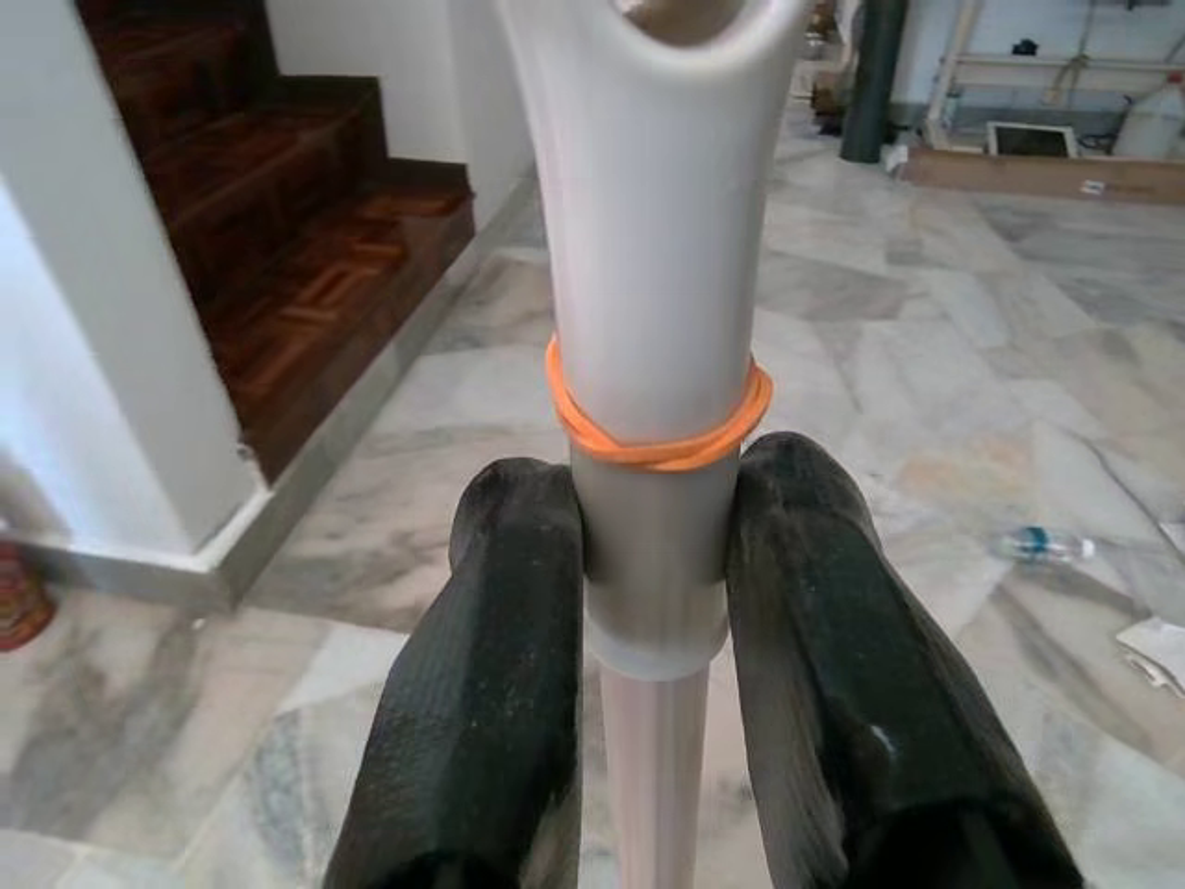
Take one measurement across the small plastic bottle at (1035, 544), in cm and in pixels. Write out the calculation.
Actual size ≈ 13.9 cm
Edges: (997, 544), (1095, 544)
Size in the image = 1095 - 997 = 98 px
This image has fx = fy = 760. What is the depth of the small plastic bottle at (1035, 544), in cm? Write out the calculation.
Depth = focal length * actual size / size in the image = 760 * 13.9 / 98 = 107.8 cm
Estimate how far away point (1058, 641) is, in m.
0.95
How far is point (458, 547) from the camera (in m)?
0.08
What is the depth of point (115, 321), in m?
0.81
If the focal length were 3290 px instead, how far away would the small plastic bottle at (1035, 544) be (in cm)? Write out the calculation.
Depth = focal length * actual size / size in the image = 3290 * 13.9 / 98 = 466.6 cm
